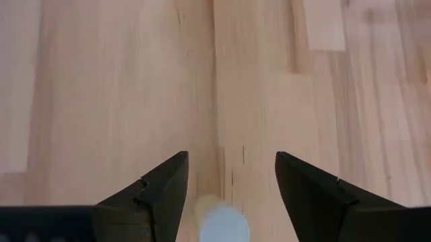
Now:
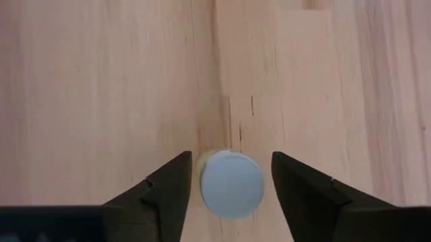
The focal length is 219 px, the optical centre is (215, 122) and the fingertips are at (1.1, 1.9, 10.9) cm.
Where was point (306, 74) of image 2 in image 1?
[290, 129]
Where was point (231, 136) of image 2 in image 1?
[225, 184]
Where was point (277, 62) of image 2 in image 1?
[266, 118]
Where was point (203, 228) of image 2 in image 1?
out of view
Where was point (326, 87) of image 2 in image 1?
[306, 140]
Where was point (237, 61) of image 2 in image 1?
[232, 116]
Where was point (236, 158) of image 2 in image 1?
[228, 213]
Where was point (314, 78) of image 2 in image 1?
[297, 132]
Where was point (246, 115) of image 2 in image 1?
[238, 164]
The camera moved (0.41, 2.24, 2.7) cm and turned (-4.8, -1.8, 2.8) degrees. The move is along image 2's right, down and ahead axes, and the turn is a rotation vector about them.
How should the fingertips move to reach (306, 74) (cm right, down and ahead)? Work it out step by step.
Same point in image 1: (290, 129)
Lens distortion: small
Without the rotation = (290, 129) rotated by (4.8, 1.8, -2.8) degrees = (298, 107)
Parallax in y = 107 - 74 = 33 px
Pixels from centre = 107 - 122 = -15 px
Depth = (focal length · move down - pixels from centre · move ahead) / parallax = (219 · 2.24 - (-15) · 2.7) / 33 = (490.56 - (-40.5)) / 33 = 531.06 / 33 = 16.1 cm
Right of the camera = (x - centre x) · depth / focal length = (306 - 215) · 16.1 / 219 = 6.7 cm
Down from the camera = (y - centre y) · depth / focal length = (74 - 122) · 16.1 / 219 = -3.5 cm
From the fingertips = (right, down, depth) - fingertips = (6.7, -3.5, 16.1) - (1.1, 1.9, 10.9) = (5.6, -5.4, 5.2) cm
Between the fingers? no
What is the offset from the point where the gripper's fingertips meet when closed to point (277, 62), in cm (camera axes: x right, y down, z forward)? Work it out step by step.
Same point in image 1: (266, 118)
Lens distortion: small
Without the rotation = (266, 118) rotated by (4.8, 1.8, -2.8) degrees = (273, 97)
Parallax in y = 97 - 62 = 35 px
Pixels from centre = 97 - 122 = -25 px
Depth = (focal length · move down - pixels from centre · move ahead) / parallax = (219 · 2.24 - (-25) · 2.7) / 35 = (490.56 - (-67.5)) / 35 = 558.06 / 35 = 15.9 cm
Right of the camera = (x - centre x) · depth / focal length = (277 - 215) · 15.9 / 219 = 4.5 cm
Down from the camera = (y - centre y) · depth / focal length = (62 - 122) · 15.9 / 219 = -4.4 cm
From the fingertips = (right, down, depth) - fingertips = (4.5, -4.4, 15.9) - (1.1, 1.9, 10.9) = (3.4, -6.3, 5.0) cm
Between the fingers? no
